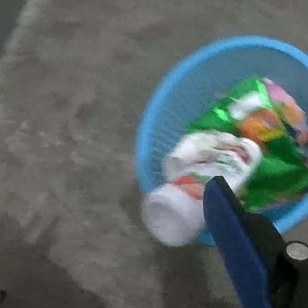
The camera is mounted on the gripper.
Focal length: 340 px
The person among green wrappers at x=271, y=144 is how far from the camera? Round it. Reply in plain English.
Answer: In camera coordinates, the person among green wrappers at x=271, y=144 has a depth of 42 centimetres.
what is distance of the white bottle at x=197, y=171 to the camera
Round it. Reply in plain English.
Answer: The range from the camera to the white bottle at x=197, y=171 is 36 centimetres.
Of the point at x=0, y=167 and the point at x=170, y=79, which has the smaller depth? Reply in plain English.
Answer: Comparing the point at x=0, y=167 with the point at x=170, y=79, the nearer to the camera is the point at x=170, y=79.
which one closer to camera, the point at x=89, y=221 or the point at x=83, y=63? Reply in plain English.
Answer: Out of the point at x=89, y=221 and the point at x=83, y=63, closest to the camera is the point at x=89, y=221.
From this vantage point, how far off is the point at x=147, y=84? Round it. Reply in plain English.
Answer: Relative to the camera, the point at x=147, y=84 sits at a depth of 76 centimetres.
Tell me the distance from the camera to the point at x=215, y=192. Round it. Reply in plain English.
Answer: The point at x=215, y=192 has a depth from the camera of 11 centimetres.
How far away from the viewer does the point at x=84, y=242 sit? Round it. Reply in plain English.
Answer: The range from the camera to the point at x=84, y=242 is 71 centimetres.
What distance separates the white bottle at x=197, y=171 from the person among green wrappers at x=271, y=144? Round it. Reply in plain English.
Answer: The estimated distance from the person among green wrappers at x=271, y=144 to the white bottle at x=197, y=171 is 13 centimetres.
